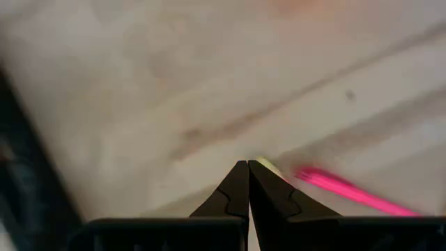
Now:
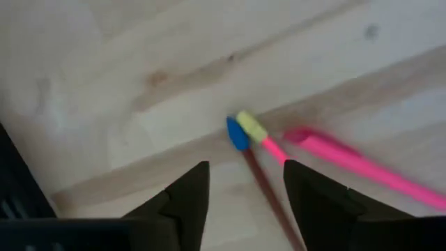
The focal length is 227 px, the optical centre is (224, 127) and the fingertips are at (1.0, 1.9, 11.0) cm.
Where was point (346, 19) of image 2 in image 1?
[332, 87]
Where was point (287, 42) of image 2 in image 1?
[291, 104]
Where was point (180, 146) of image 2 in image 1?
[211, 186]
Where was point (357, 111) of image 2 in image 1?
[349, 151]
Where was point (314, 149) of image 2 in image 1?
[320, 183]
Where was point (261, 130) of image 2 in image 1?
[276, 169]
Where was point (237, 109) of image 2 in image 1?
[256, 154]
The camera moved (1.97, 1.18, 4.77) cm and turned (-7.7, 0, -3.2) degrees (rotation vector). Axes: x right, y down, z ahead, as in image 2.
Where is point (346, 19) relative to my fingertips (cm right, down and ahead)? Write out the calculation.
Match in image 1: (332, 87)
Lens distortion: small
Corrected for the turn = (332, 87) rotated by (7.7, 0, 3.2) degrees = (338, 61)
Parallax in y = 61 − 19 = 42 px
Pixels from centre = 61 − 127 = -66 px
Depth = (focal length × move down − pixels from centre × move ahead) / parallax = (227 × 1.18 − (-66) × 4.77) / 42 = (267.86 − (-314.82)) / 42 = 582.68 / 42 = 13.9 cm
Right of the camera ≈ 7.6 cm
Down from the camera ≈ -6.7 cm
From the fingertips = (right, down, depth) − fingertips = (7.6, -6.7, 13.9) − (1.0, 1.9, 11.0) = (6.6, -8.6, 2.9) cm
Is that point where the fingertips would close? no
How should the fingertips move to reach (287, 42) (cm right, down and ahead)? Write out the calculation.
Match in image 1: (291, 104)
Lens distortion: small
Corrected for the turn = (291, 104) rotated by (7.7, 0, 3.2) degrees = (295, 76)
Parallax in y = 76 − 42 = 34 px
Pixels from centre = 76 − 127 = -51 px
Depth = (focal length × move down − pixels from centre × move ahead) / parallax = (227 × 1.18 − (-51) × 4.77) / 34 = (267.86 − (-243.27)) / 34 = 511.13 / 34 = 15.0 cm
Right of the camera = (x − centre x) × depth / focal length = (287 − 224) × 15.0 / 227 = 4.2 cm
Down from the camera = (y − centre y) × depth / focal length = (42 − 127) × 15.0 / 227 = -5.6 cm
From the fingertips = (right, down, depth) − fingertips = (4.2, -5.6, 15.0) − (1.0, 1.9, 11.0) = (3.2, -7.5, 4.0) cm
Is that point where the fingertips would close? no
